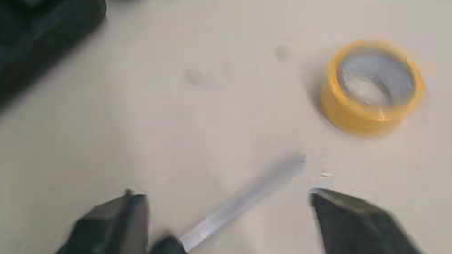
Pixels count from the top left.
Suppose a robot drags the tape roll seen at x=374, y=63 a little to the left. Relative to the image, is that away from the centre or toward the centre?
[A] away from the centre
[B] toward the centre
[B]
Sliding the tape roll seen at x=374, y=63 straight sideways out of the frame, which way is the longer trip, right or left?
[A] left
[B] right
[A]
